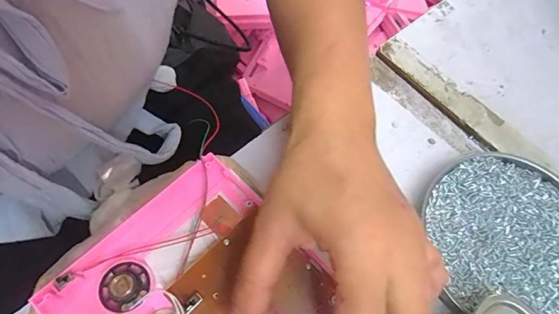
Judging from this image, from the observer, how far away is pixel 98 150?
31.1 cm

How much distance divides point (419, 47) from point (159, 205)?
0.280 metres

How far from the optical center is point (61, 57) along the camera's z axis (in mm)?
208

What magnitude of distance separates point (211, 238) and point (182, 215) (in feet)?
0.082

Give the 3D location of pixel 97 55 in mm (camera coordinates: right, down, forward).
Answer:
(-104, -59, 220)

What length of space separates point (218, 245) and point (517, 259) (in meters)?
0.213

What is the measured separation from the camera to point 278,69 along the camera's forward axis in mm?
752

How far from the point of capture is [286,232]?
0.187 meters

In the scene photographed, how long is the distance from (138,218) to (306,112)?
129 millimetres

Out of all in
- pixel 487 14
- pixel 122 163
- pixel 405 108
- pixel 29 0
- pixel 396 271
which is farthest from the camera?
pixel 487 14

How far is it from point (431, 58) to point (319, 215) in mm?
253

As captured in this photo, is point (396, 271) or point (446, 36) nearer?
point (396, 271)

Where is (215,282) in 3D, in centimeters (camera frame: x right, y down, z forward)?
(-3.8, 7.6, 22.6)

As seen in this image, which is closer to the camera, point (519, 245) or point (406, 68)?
point (519, 245)

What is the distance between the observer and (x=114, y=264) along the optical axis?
232 mm

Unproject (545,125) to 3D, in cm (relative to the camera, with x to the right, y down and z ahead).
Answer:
(24.0, -2.8, 31.4)

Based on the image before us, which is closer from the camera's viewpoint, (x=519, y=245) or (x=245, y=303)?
(x=245, y=303)

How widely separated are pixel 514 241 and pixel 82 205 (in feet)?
1.056

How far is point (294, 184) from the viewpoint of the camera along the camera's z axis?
0.605 feet

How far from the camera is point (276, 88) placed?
2.501ft

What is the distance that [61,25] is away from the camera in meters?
0.199

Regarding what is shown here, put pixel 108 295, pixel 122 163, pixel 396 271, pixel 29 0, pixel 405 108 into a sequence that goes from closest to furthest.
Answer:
pixel 396 271
pixel 29 0
pixel 108 295
pixel 122 163
pixel 405 108

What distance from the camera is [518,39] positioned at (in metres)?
0.363
